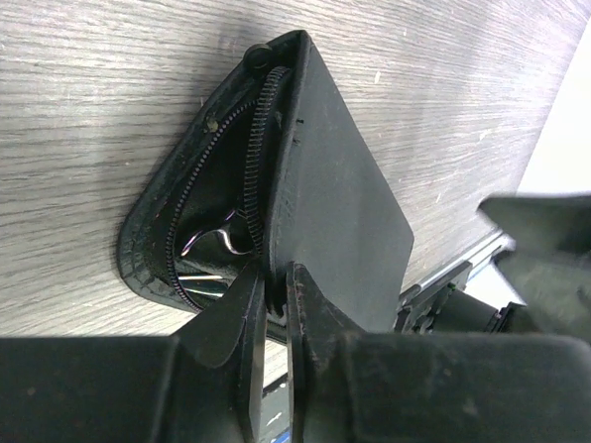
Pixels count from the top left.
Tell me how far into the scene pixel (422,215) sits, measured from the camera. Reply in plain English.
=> In this image, the depth of pixel (422,215) is roughly 36.9 cm.
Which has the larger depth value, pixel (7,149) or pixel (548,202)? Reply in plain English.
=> Ranking pixel (7,149) and pixel (548,202) by depth, the farther comes out as pixel (548,202).
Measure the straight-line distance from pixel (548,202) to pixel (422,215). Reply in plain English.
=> Going straight from pixel (548,202) to pixel (422,215) covers 12.7 cm.
